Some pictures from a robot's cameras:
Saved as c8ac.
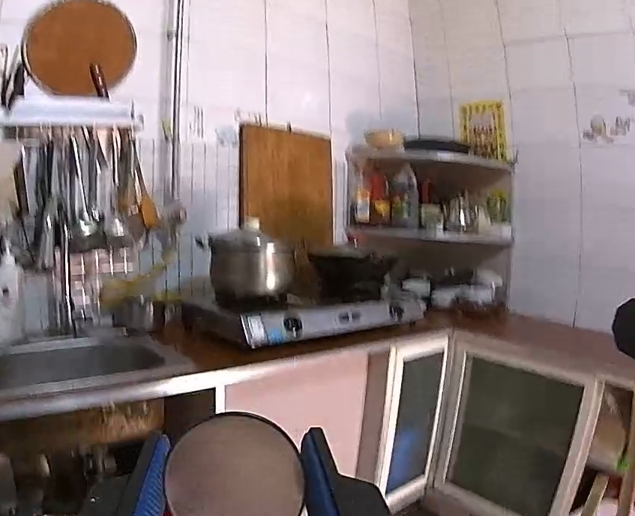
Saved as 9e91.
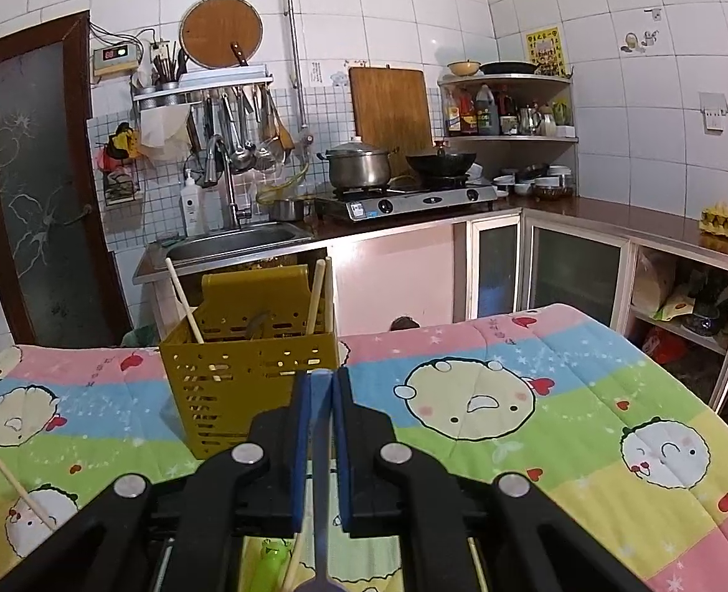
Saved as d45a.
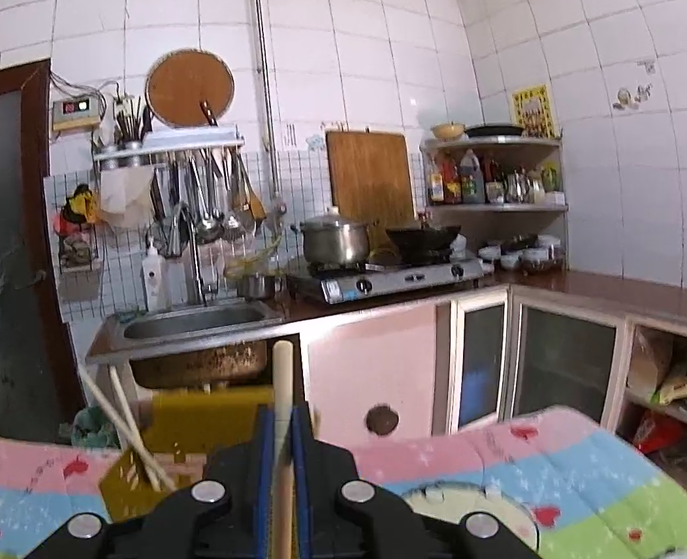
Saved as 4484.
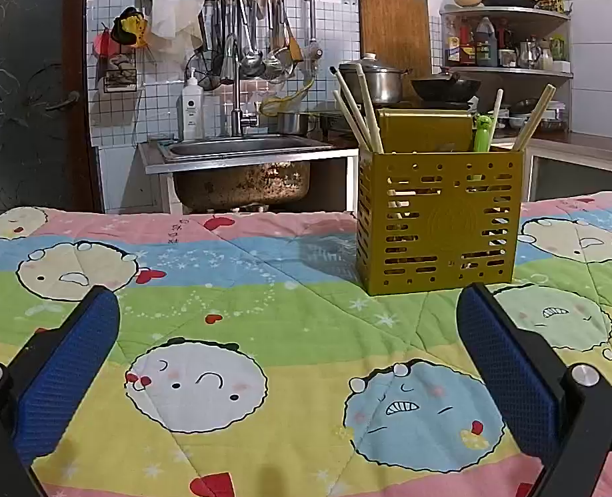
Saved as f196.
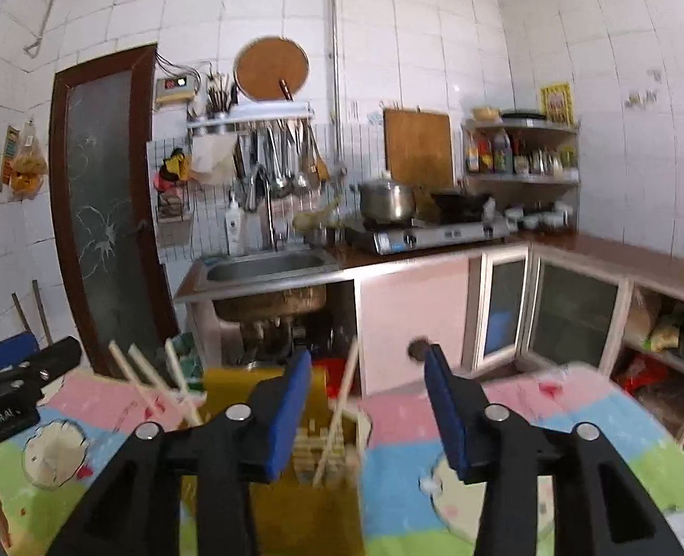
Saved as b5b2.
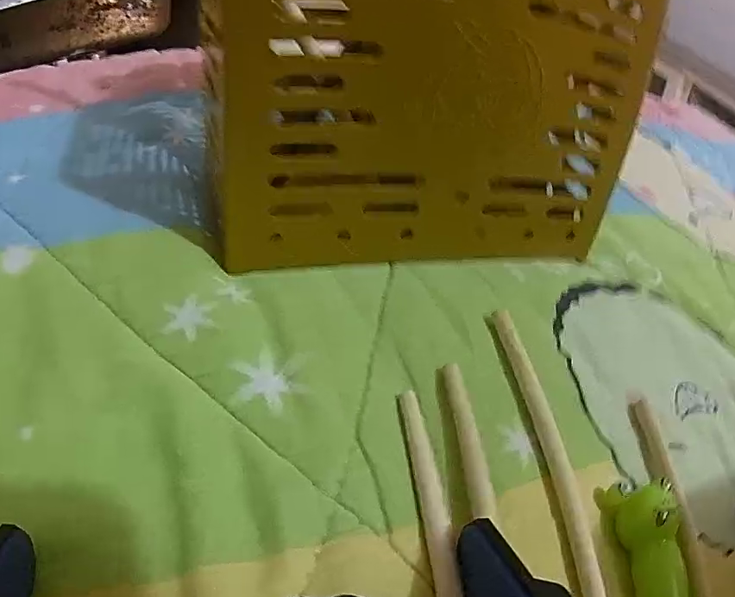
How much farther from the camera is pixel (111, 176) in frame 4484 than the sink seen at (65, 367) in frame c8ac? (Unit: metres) 0.58
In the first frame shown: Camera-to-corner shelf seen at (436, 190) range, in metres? 2.00
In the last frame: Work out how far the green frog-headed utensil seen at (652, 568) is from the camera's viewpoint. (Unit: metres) 0.11
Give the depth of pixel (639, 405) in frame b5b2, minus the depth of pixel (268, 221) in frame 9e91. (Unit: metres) -1.43
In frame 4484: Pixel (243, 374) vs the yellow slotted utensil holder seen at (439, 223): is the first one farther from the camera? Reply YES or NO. NO
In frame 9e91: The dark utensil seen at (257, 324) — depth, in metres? 0.36
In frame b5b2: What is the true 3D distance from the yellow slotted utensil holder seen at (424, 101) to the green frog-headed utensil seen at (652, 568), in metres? 0.14
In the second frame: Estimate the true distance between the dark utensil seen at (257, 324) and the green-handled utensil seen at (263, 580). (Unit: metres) 0.24
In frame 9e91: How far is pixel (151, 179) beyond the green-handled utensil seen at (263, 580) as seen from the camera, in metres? 1.17
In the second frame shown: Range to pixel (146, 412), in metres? 0.38
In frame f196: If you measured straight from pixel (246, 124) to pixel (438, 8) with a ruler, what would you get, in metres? 1.46
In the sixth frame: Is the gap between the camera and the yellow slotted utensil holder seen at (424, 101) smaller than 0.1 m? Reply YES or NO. NO
